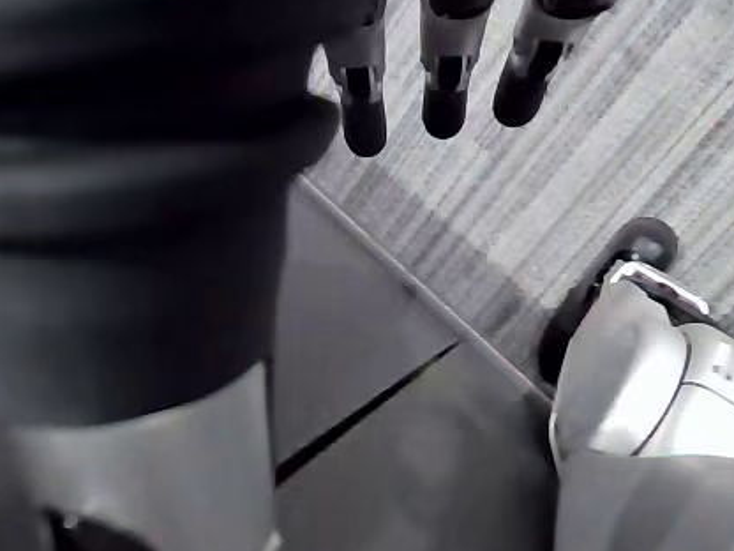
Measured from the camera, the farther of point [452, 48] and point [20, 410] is point [452, 48].
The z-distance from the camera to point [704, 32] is 49.1 centimeters.
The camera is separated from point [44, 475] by 7.0 centimeters.
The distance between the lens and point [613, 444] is 23.8 centimeters.
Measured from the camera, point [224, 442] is 7.6 centimeters away.
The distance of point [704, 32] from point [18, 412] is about 61.2 centimeters.
